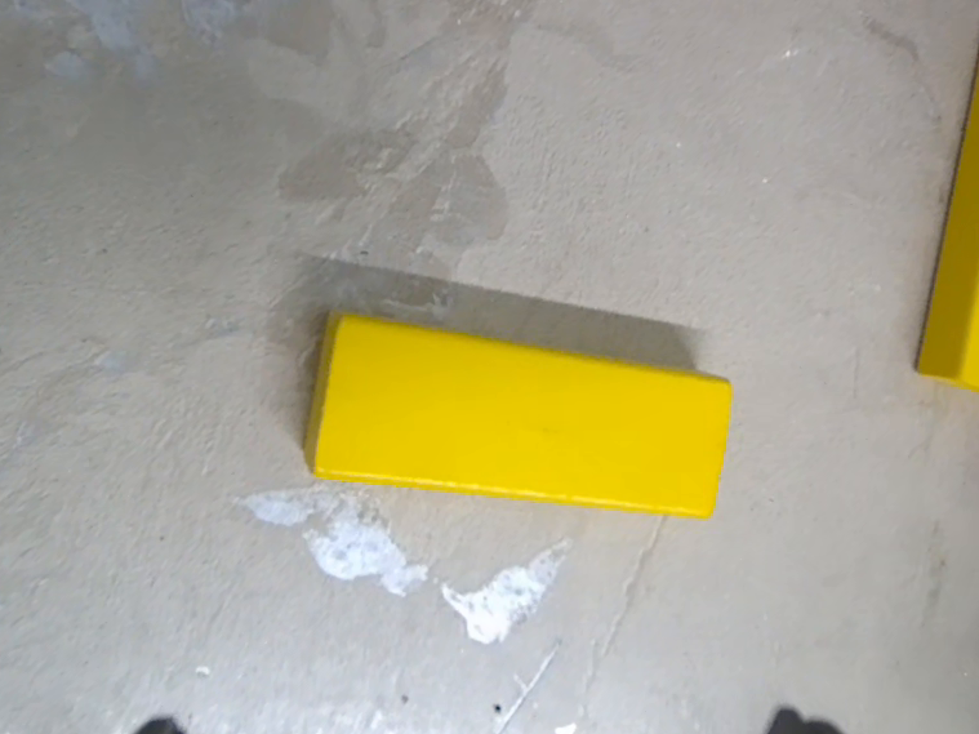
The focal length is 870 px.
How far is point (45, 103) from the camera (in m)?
0.165
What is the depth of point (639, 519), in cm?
20.8
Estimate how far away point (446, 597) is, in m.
0.194
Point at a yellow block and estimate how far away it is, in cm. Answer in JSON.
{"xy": [448, 412], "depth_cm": 17.6}
